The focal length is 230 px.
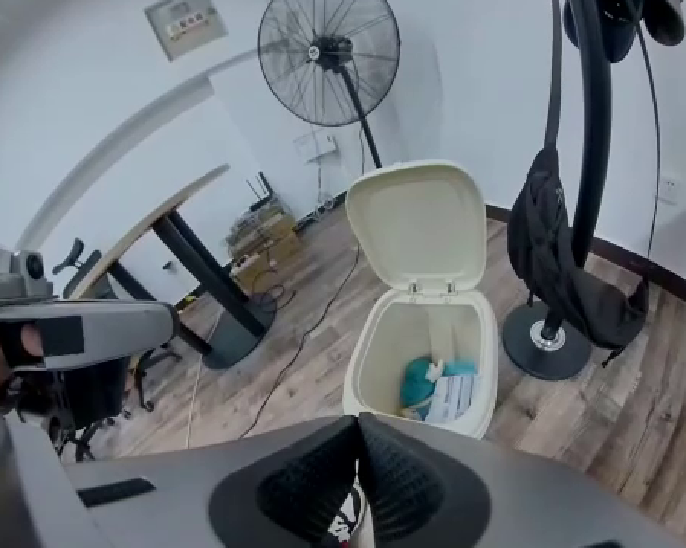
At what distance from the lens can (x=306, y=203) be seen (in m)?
2.138

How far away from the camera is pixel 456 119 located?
1.006m

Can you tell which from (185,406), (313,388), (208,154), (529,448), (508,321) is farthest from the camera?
(208,154)

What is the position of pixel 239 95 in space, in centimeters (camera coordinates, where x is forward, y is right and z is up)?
(154.9, -82.8, 143.0)

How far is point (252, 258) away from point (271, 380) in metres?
1.079

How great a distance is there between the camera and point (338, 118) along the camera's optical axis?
118.3 centimetres

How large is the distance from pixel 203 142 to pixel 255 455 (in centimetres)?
221.1

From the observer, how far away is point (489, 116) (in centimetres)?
84.5

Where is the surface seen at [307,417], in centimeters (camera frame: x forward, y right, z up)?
(74.3, -13.3, -51.8)

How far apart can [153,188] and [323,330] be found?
180.9 cm

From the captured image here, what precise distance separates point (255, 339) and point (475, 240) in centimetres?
119.5

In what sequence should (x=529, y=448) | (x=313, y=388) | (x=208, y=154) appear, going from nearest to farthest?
(x=529, y=448) → (x=313, y=388) → (x=208, y=154)

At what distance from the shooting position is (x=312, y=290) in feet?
4.388

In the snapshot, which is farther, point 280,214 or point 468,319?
point 280,214

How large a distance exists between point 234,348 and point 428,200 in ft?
4.212

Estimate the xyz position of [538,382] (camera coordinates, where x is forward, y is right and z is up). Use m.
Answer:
(0.498, 0.569, -0.304)

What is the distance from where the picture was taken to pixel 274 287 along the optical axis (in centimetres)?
155.3

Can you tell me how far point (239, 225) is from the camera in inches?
70.04

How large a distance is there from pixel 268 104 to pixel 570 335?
7.731 ft

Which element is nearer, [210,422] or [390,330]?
[390,330]

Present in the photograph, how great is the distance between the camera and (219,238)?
193.0 centimetres

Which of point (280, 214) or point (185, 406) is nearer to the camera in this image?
point (185, 406)

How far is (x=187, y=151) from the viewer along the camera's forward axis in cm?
158.7
